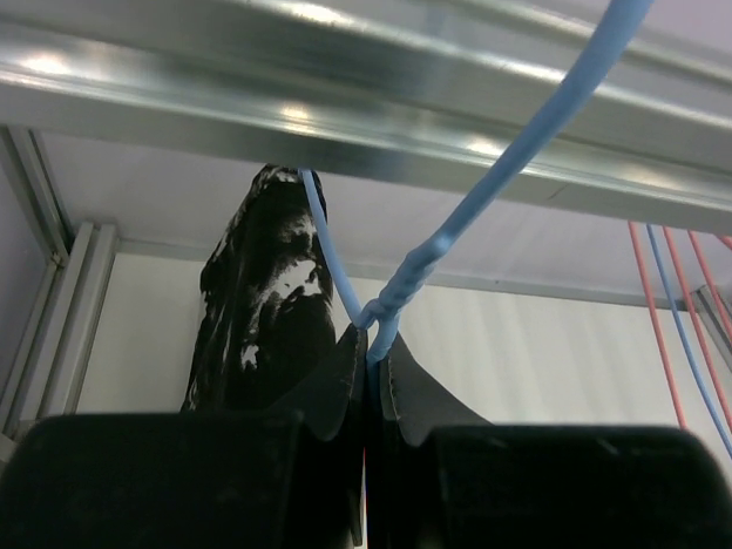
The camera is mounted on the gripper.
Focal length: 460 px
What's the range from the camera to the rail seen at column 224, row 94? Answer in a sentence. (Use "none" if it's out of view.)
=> From where the picture was taken, the rail seen at column 224, row 94 is about 7.6 cm away.
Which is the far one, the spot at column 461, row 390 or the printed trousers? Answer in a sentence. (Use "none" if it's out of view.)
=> Of the spot at column 461, row 390 and the printed trousers, the camera is farther from the spot at column 461, row 390.
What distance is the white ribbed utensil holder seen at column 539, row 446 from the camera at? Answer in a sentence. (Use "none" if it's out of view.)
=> none
